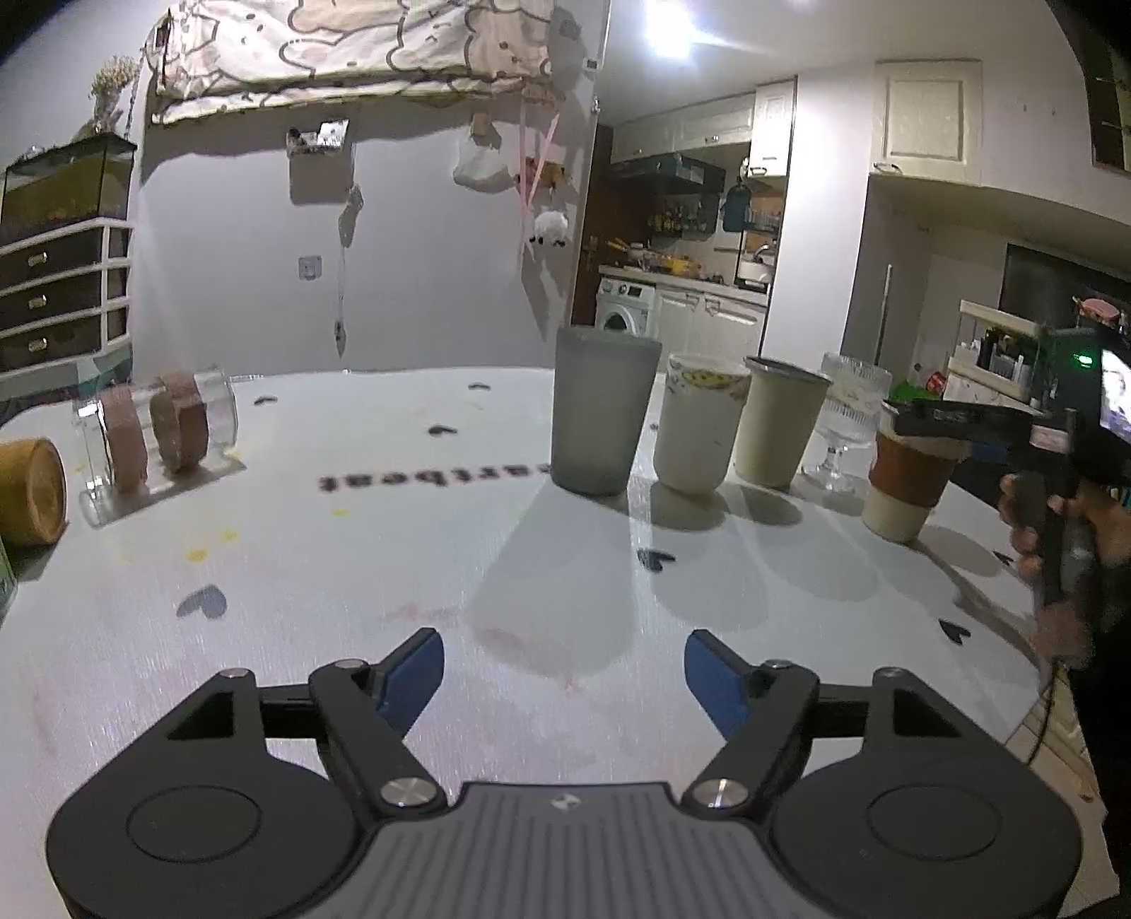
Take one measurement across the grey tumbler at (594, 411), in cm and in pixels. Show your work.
Real span: about 6.4 cm
Edge pixels: (553, 403), (643, 421)
Apparent span = sqrt((643 - 553)^2 + (421 - 403)^2) = 92 px
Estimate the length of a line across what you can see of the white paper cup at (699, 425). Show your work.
Real span: about 5.8 cm
Edge pixels: (660, 419), (736, 431)
Apparent span = sqrt((736 - 660)^2 + (431 - 419)^2) = 77 px
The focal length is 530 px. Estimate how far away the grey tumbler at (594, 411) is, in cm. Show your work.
Depth = focal length * real span / apparent span = 530 * 6.4 / 92 = 36.9 cm
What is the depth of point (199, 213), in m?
0.835
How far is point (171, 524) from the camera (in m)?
0.272
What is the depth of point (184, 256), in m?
0.867
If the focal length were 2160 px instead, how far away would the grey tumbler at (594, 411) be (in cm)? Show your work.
Depth = focal length * real span / apparent span = 2160 * 6.4 / 92 = 150.3 cm
